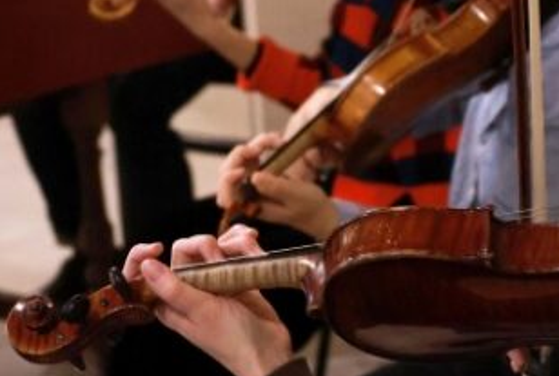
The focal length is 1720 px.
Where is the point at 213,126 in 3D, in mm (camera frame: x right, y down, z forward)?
(-187, -174, 4853)

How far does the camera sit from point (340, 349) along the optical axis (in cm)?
331

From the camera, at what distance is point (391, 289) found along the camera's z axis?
1234mm

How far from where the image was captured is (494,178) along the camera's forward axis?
180cm

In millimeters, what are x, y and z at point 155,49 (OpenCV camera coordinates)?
(-227, -252, 3143)

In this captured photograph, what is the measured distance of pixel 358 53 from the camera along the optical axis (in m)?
2.42

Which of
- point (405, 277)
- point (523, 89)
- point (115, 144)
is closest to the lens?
point (405, 277)

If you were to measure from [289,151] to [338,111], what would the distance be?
7 cm

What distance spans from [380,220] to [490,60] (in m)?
0.68

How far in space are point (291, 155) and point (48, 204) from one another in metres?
1.77

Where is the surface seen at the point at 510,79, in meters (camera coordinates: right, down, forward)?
(0.24, -0.11, 1.76)

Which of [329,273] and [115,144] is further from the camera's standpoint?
[115,144]

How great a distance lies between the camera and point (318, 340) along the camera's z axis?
3.01m

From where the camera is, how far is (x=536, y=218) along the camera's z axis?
1482mm

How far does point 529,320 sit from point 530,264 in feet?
0.15

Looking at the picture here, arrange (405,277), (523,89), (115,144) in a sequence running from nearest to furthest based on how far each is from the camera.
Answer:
(405,277)
(523,89)
(115,144)

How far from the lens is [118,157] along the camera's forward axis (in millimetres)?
3403

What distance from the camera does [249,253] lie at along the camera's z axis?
4.36ft

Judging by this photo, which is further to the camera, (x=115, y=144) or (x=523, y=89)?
(x=115, y=144)

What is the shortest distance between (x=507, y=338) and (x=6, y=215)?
3174 millimetres

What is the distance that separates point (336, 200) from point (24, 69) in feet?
2.91

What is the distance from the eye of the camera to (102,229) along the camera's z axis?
10.5 ft
